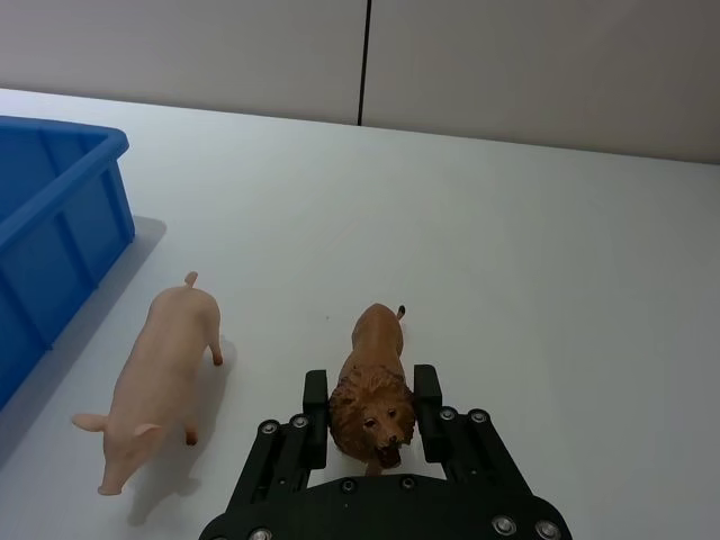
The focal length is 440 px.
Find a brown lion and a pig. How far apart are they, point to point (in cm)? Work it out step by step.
Brown lion: pixel (371, 399), depth ≈ 15.6 cm
Pig: pixel (153, 396), depth ≈ 16.5 cm
Offset across the image ≈ 8.2 cm
Depth offset = 16.5 - 15.6 = 0.9 cm
Straight-line distance = √(offset across the image² + depth offset²) = √(8.2² + 0.9²) = 8.2 cm
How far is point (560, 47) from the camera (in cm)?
41.9
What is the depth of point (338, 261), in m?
0.309
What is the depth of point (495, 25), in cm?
41.3
